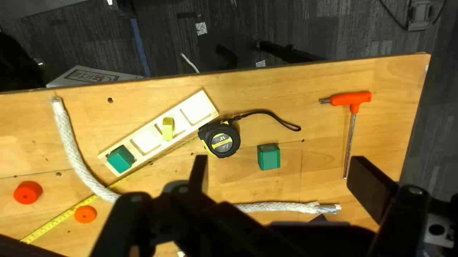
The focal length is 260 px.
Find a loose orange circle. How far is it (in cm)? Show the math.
Pixel: (86, 213)
Edge pixels: (74, 214), (96, 214)
Apparent size = 96 - 74 = 22 px
Actual size: about 4.0 cm
Distance = focal length * actual size / apparent size = 260 * 4.0 / 22 = 47.3 cm
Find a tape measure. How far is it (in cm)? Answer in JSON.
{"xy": [222, 139], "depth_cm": 43.8}
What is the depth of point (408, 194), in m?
0.11
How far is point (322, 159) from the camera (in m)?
0.53
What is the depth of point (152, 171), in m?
0.49
